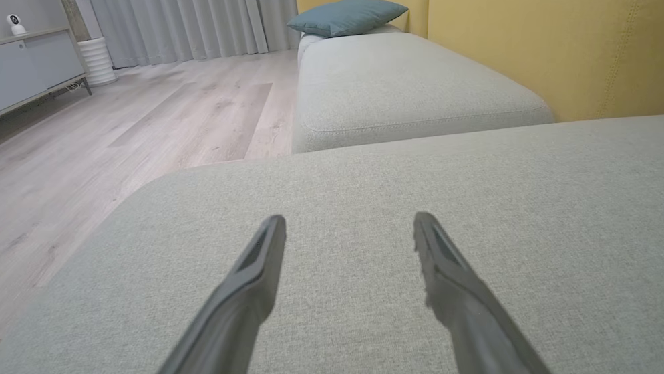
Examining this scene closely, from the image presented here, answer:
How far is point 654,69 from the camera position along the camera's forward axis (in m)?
0.548

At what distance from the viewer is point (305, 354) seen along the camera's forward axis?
21.3cm

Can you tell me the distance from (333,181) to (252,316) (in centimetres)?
31.6

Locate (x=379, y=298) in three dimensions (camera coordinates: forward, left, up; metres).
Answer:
(0.240, -0.035, -0.083)

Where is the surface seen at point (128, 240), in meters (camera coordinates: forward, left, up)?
(0.353, 0.217, -0.057)

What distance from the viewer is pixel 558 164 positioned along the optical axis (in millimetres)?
359

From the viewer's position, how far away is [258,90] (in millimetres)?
2247

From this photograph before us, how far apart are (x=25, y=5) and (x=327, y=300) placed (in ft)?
11.431

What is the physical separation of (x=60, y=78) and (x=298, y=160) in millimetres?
2742

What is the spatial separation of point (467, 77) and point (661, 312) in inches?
26.78

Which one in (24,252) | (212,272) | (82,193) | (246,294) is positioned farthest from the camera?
(82,193)

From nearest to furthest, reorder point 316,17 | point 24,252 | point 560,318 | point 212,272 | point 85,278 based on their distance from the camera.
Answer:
1. point 560,318
2. point 212,272
3. point 85,278
4. point 24,252
5. point 316,17

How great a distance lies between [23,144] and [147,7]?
2.195m

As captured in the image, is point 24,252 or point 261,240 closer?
point 261,240

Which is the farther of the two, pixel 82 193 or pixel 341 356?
pixel 82 193

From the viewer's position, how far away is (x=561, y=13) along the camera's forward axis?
661 millimetres

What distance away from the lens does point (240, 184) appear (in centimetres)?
42.1

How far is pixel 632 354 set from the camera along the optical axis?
7.24 inches

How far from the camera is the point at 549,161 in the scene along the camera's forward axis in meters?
0.367

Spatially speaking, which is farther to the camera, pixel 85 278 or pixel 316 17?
pixel 316 17

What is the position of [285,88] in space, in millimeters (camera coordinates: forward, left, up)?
(2220, 310, 658)

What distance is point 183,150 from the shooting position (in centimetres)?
149.5

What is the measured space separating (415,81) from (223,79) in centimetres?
223.9
